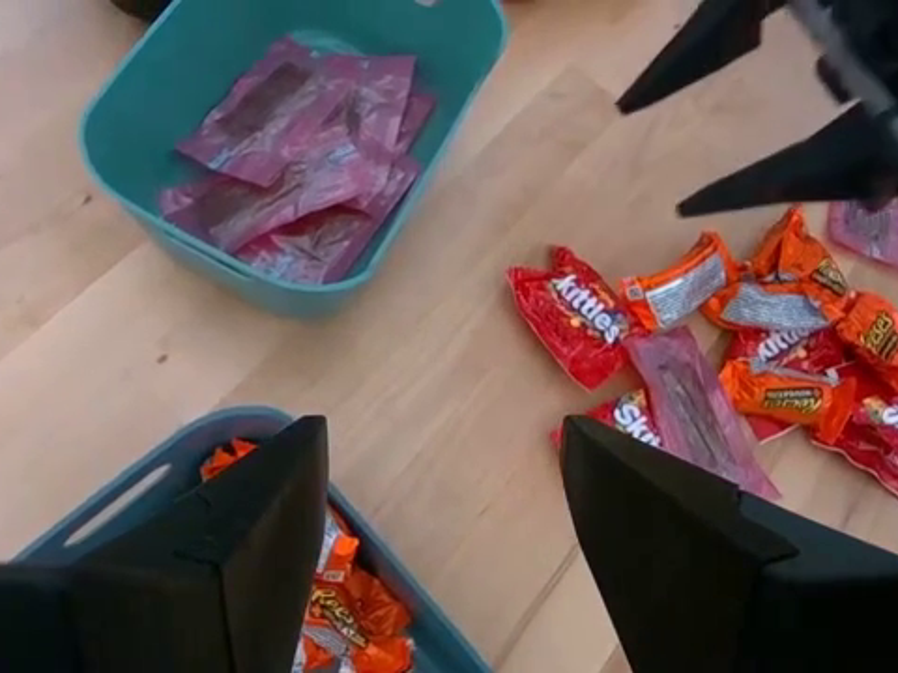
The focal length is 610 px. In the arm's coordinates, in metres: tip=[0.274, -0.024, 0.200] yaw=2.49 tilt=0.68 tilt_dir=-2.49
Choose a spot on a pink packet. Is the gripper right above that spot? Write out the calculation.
Pink packet: at (696, 419)
Going straight down, the gripper lands at: (336, 498)
Error right in the image ≈ 0.210 m
Error up in the image ≈ 0.046 m
Image right, in the arm's axes = (cos(yaw), sin(yaw)) = (cos(2.49), sin(2.49)) = (-0.795, 0.606)
Image up, in the arm's axes = (-sin(yaw), cos(yaw)) = (-0.606, -0.795)
Move = error right * image right + error up * image up = 0.210 * (-0.795, 0.606) + 0.046 * (-0.606, -0.795) = (-0.195, 0.091) m
New position = tip + move = (0.274, -0.024) + (-0.195, 0.091) = (0.079, 0.067) m
Length of the move = sqrt((-0.195)^2 + 0.091^2) = 0.215 m
Lined up (within 0.02 m)? 0.215 >= 0.02, so no
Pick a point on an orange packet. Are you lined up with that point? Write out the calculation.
Orange packet: at (883, 337)
Going straight down, the gripper lands at: (336, 498)
Error right in the image ≈ 0.338 m
Error up in the image ≈ 0.097 m
Image right, in the arm's axes = (cos(yaw), sin(yaw)) = (cos(2.49), sin(2.49)) = (-0.795, 0.606)
Image up, in the arm's axes = (-sin(yaw), cos(yaw)) = (-0.606, -0.795)
Move = error right * image right + error up * image up = 0.338 * (-0.795, 0.606) + 0.097 * (-0.606, -0.795) = (-0.327, 0.128) m
New position = tip + move = (0.274, -0.024) + (-0.327, 0.128) = (-0.053, 0.104) m
Length of the move = sqrt((-0.327)^2 + 0.128^2) = 0.351 m
Lined up (within 0.02 m)? 0.351 >= 0.02, so no
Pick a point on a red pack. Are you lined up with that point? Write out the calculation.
Red pack: at (567, 305)
Going straight down, the gripper lands at: (336, 498)
Error right in the image ≈ 0.135 m
Error up in the image ≈ 0.109 m
Image right, in the arm's axes = (cos(yaw), sin(yaw)) = (cos(2.49), sin(2.49)) = (-0.795, 0.606)
Image up, in the arm's axes = (-sin(yaw), cos(yaw)) = (-0.606, -0.795)
Move = error right * image right + error up * image up = 0.135 * (-0.795, 0.606) + 0.109 * (-0.606, -0.795) = (-0.173, -0.005) m
New position = tip + move = (0.274, -0.024) + (-0.173, -0.005) = (0.101, -0.029) m
Length of the move = sqrt((-0.173)^2 + (-0.005)^2) = 0.173 m
Lined up (within 0.02 m)? 0.173 >= 0.02, so no
